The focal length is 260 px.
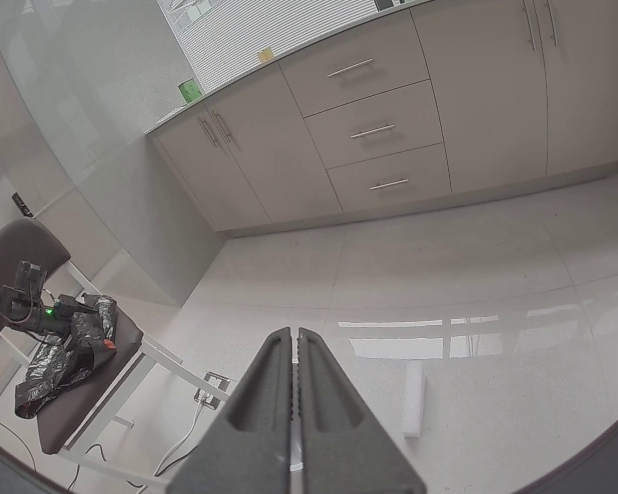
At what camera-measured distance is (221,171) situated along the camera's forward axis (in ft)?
3.68

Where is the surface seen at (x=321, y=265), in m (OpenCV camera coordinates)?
(0.052, 0.077, 1.104)

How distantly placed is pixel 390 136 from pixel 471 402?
811 millimetres

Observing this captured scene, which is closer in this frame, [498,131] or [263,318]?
[498,131]

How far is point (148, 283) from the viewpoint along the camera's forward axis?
110.7 centimetres

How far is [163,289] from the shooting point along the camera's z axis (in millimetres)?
1144

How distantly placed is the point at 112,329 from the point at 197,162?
0.87 meters

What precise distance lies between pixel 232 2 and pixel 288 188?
1.09m

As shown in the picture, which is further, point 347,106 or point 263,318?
point 263,318

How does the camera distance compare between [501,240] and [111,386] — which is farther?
[501,240]

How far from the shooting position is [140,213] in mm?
1045

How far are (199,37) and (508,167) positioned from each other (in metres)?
1.72

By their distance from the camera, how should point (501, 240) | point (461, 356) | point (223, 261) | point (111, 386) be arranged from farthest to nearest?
point (223, 261) → point (501, 240) → point (461, 356) → point (111, 386)

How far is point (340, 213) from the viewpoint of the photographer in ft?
3.71

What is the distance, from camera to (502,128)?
2.203 feet

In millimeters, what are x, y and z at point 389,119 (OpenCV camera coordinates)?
(274, -410, 765)

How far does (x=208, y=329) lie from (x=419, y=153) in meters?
1.09

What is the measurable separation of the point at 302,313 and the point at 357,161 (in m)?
0.59

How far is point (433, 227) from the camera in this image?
98.7 centimetres

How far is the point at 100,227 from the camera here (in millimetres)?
889

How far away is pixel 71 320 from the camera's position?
0.42m

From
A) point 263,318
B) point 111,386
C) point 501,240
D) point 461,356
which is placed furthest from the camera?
point 263,318

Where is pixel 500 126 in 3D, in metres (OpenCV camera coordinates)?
(0.636, -0.359, 0.669)
